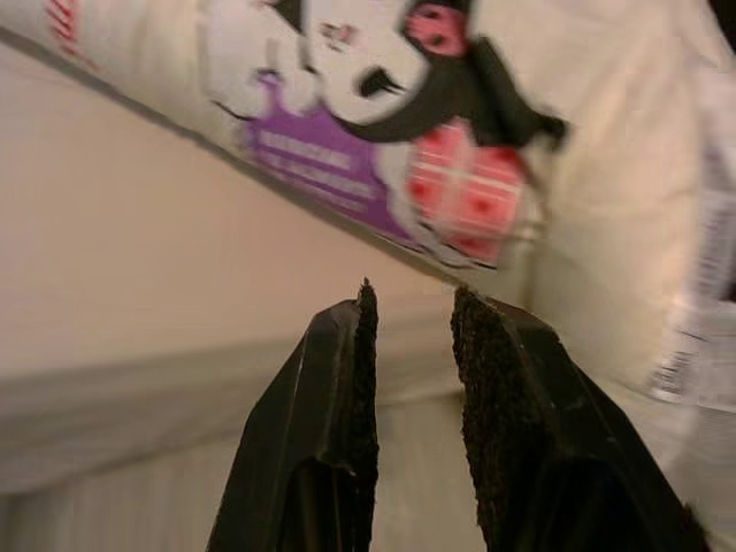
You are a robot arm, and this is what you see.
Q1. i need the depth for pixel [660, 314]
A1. roughly 24 centimetres

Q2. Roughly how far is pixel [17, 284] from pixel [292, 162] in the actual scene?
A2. roughly 21 centimetres

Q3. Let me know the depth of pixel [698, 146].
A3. roughly 23 centimetres

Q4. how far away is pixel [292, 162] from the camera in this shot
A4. roughly 29 centimetres

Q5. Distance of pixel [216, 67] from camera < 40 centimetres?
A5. yep

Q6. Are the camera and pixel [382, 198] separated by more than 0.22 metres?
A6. yep

